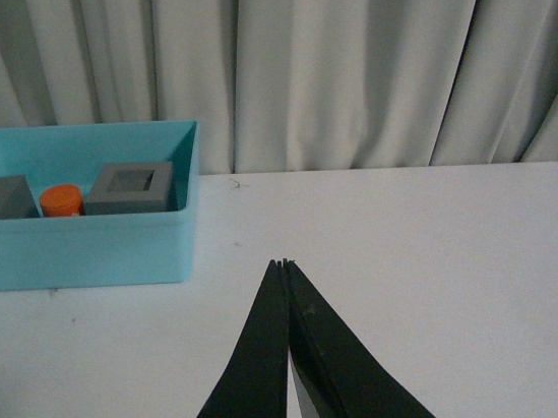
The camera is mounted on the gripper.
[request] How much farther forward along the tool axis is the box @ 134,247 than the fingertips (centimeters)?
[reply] 24.6 cm.
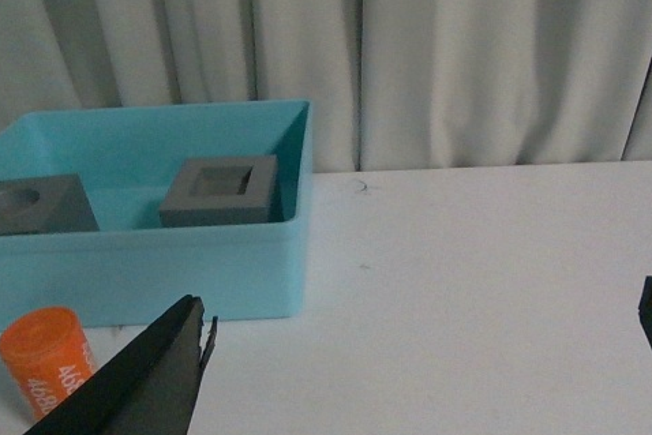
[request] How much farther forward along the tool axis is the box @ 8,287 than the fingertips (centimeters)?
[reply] 23.9 cm.
